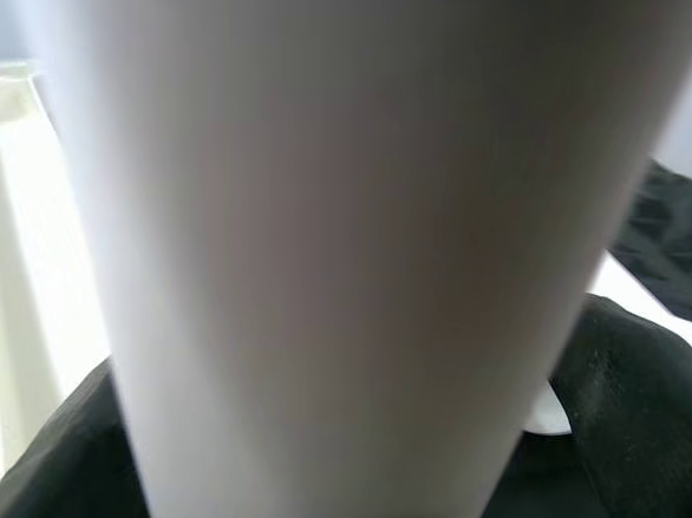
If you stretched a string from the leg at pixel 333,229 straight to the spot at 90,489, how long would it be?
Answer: 46 millimeters
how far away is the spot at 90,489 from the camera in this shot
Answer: 62 millimeters
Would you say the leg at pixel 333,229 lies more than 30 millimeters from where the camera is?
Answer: yep
